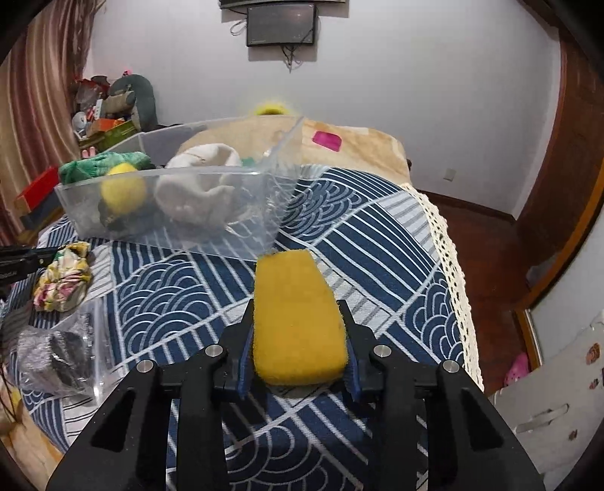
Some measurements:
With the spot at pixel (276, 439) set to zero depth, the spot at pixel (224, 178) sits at three centimetres.
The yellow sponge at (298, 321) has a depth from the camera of nine centimetres.
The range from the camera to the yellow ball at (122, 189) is fourteen centimetres.
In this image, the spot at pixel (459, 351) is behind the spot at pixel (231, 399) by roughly four centimetres.
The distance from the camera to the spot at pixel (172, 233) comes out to sixteen centimetres.
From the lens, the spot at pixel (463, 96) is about ninety-six centimetres away.
